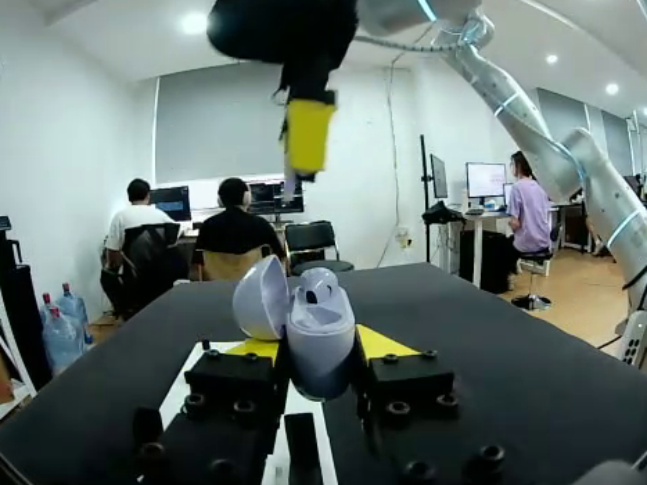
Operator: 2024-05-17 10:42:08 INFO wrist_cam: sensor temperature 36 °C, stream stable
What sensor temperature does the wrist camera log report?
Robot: 36 °C
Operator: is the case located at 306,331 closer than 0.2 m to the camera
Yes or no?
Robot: yes
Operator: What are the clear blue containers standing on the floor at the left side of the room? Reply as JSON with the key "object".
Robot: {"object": "water bottles"}
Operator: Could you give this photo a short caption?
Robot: Robot gripper holding an open earbud case in an office
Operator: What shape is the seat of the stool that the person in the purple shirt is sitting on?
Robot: Round
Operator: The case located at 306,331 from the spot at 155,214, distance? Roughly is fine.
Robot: ~2.0 m
